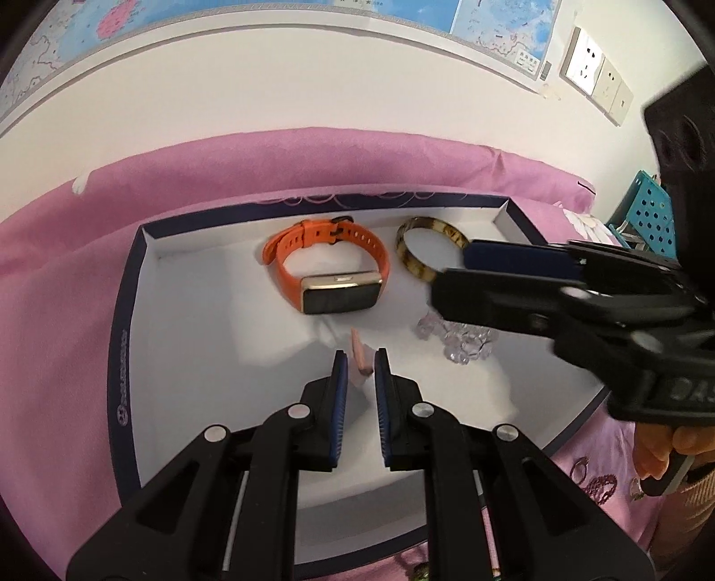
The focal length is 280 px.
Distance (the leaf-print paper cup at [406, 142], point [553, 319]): not visible
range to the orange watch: 170 millimetres
